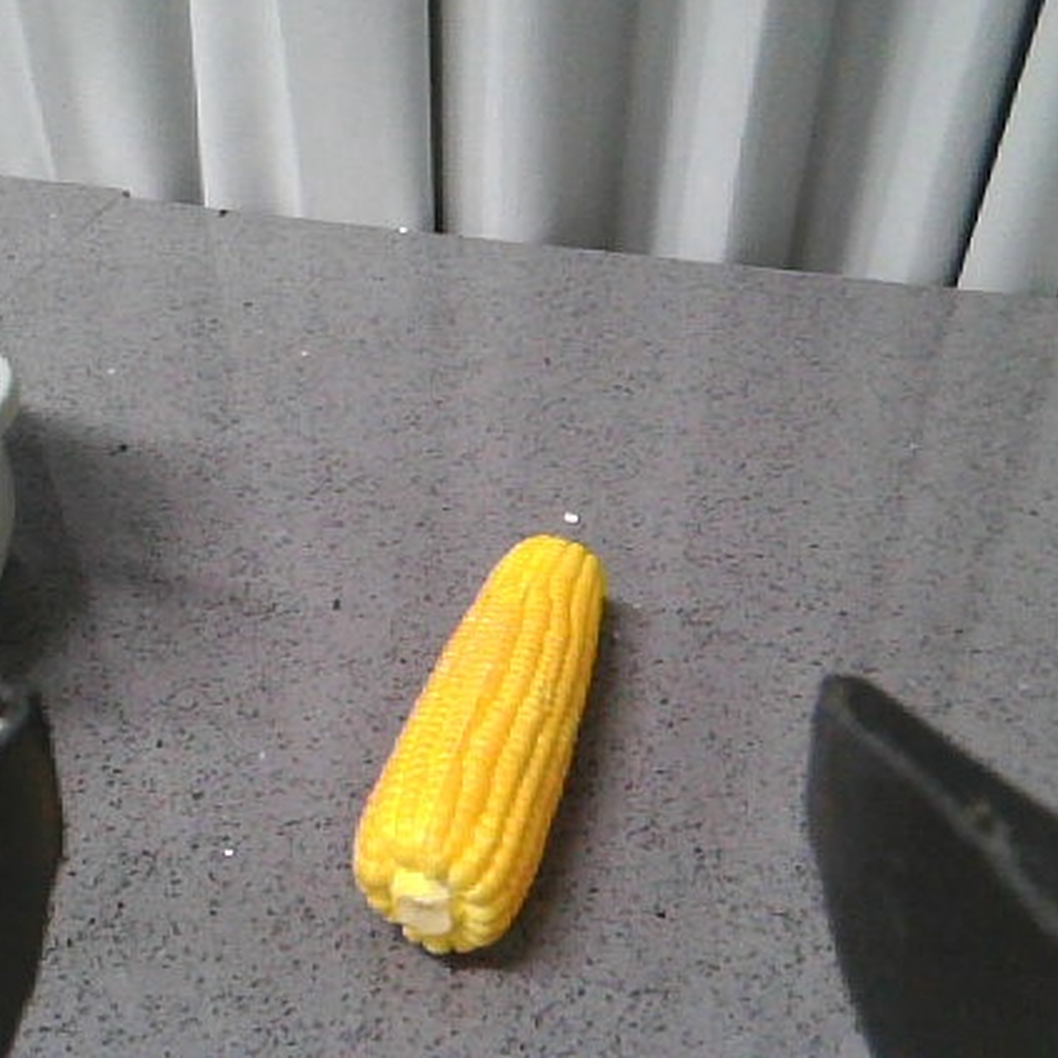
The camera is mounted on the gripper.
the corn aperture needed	0.051 m.
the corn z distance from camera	0.354 m.
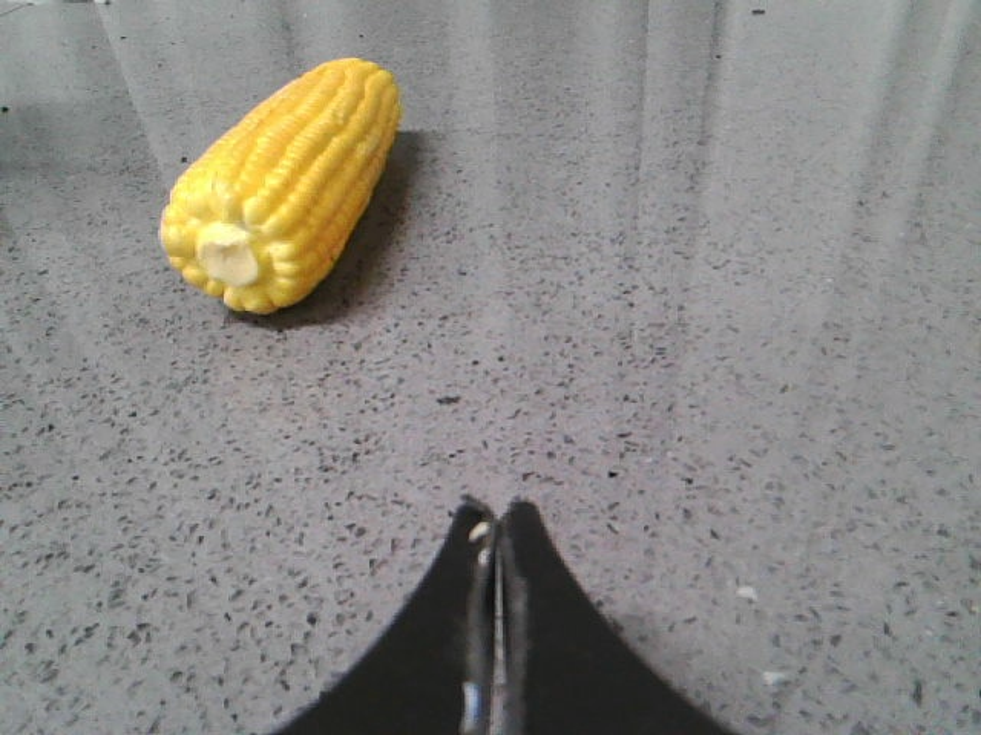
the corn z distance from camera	0.217 m.
